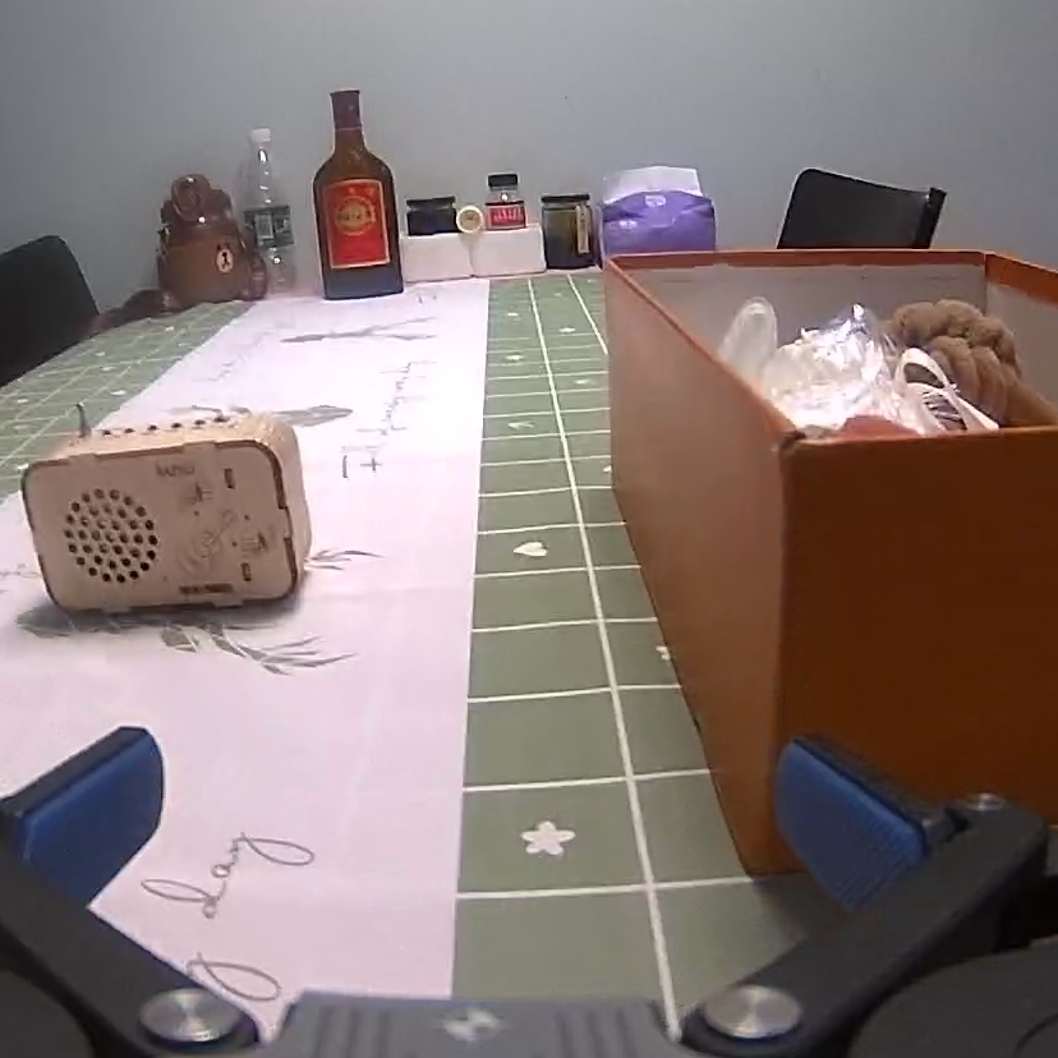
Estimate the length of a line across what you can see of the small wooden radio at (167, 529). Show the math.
Physical size ≈ 8.0 cm
Opposite edges: (158, 417), (174, 608)
Size in pixels = sqrt((174 - 158)^2 + (608 - 417)^2) = 192 px
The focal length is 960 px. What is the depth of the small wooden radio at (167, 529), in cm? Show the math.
Distance = focal length * physical size / size in pixels = 960 * 8.0 / 192 = 40.0 cm
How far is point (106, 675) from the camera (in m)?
0.345
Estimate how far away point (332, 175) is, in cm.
108.1
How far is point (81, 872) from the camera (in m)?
0.105
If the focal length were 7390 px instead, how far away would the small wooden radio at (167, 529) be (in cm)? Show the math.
Distance = focal length * physical size / size in pixels = 7390 * 8.0 / 192 = 307.9 cm
